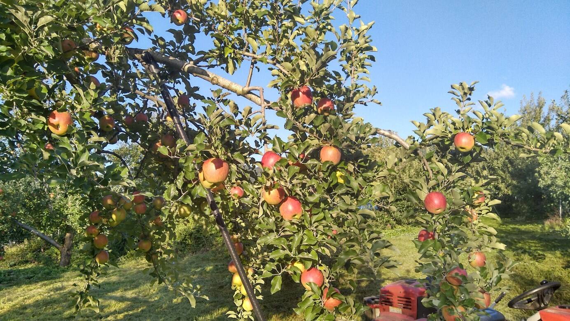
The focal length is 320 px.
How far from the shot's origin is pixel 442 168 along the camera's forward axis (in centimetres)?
153

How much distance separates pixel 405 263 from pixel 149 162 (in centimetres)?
764

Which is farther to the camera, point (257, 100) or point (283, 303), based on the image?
point (283, 303)

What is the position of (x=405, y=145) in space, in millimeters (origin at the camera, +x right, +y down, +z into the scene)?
(654, -81, 1747)

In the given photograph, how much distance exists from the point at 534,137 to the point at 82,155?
208 cm

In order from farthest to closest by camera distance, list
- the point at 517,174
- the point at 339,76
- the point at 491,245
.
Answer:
the point at 517,174 → the point at 339,76 → the point at 491,245

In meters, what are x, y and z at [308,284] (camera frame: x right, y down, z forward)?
(0.11, 0.57, 1.48)

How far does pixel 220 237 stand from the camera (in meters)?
11.6

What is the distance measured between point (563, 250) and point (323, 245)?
33.6 ft

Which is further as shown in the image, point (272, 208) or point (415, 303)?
point (415, 303)

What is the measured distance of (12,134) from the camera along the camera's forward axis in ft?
4.80

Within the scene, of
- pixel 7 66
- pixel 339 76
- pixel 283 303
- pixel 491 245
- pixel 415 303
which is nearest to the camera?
pixel 7 66

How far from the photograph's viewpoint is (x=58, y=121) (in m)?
1.54

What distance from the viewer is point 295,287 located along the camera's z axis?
7238mm

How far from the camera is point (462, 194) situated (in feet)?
5.10

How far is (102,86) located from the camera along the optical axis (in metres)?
1.71

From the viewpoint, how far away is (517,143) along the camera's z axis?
1563 mm

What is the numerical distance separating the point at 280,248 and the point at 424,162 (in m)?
0.87

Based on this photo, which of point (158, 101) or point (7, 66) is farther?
point (158, 101)

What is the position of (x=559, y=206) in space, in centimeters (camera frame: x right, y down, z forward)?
(1176, 199, 1386)

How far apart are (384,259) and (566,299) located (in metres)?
5.85

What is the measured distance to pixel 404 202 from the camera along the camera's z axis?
14547 millimetres

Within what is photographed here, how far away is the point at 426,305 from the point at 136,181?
2.38 meters
